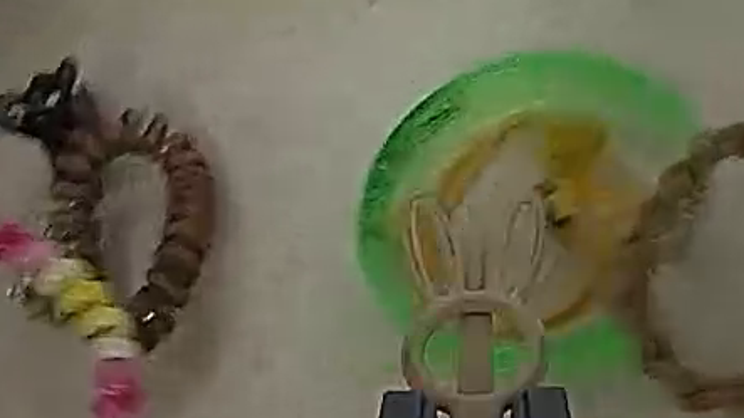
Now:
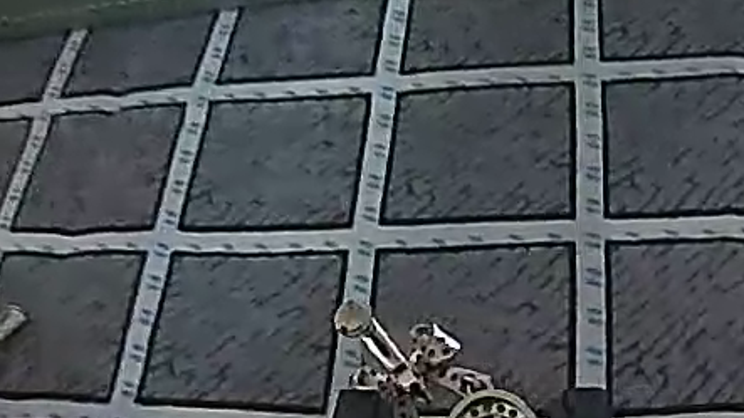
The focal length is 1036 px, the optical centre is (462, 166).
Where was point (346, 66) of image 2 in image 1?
out of view
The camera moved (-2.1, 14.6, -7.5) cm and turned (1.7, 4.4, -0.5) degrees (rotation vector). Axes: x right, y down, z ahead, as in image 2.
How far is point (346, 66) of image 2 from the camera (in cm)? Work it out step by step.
Match in image 1: out of view, so can't triangulate
Depth by eye ≈ 22.8 cm
